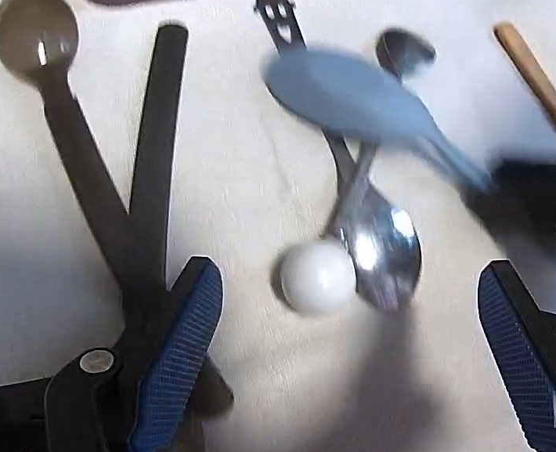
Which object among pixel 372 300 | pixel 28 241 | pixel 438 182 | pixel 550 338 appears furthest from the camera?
pixel 438 182

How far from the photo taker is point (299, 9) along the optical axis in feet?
0.614

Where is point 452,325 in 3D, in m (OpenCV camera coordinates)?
(0.059, 0.036, 0.158)

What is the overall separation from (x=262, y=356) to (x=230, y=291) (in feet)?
0.072

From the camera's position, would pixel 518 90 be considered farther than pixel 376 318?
Yes

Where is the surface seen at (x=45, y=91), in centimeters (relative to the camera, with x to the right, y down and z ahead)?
(-8.1, -4.2, 14.6)

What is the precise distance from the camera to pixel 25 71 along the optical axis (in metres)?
0.146

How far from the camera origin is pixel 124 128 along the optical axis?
152 millimetres

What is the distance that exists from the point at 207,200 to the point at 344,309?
0.055 m

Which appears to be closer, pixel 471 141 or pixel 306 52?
pixel 306 52

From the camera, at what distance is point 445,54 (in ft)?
0.657

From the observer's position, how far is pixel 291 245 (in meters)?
0.154

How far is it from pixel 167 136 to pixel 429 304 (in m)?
0.104

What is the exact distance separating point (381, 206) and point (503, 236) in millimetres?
54

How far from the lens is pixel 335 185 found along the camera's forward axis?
6.50 inches

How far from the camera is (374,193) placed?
167mm

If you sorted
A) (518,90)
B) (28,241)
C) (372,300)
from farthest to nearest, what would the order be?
1. (518,90)
2. (372,300)
3. (28,241)

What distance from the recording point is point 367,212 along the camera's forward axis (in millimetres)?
164

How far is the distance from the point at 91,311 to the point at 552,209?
15.4cm

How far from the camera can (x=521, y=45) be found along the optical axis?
0.694 ft

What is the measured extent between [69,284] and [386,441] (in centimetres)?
10.6

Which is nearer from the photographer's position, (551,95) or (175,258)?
(175,258)

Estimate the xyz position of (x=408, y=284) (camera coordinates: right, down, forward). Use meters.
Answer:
(0.043, 0.021, 0.159)
